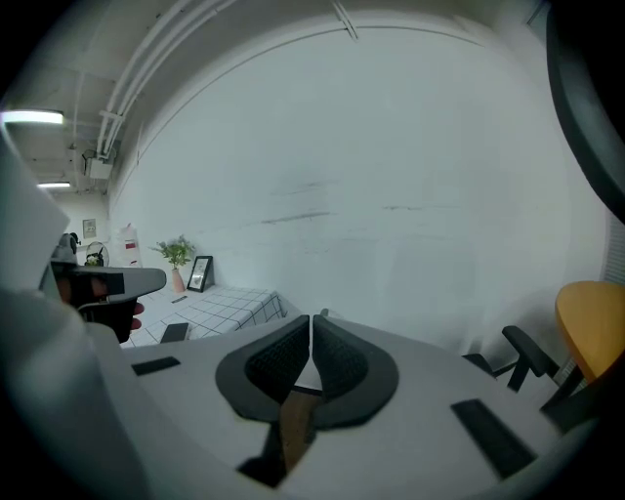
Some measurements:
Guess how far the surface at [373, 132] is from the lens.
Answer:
It's about 421 millimeters away.
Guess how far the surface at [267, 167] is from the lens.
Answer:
It's about 542 millimeters away.
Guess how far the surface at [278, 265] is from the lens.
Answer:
It's about 598 millimeters away.
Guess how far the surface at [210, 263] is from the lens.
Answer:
It's about 692 millimeters away.
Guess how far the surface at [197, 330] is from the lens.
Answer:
It's about 335 millimeters away.
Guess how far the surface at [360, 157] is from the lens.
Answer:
It's about 451 millimeters away.
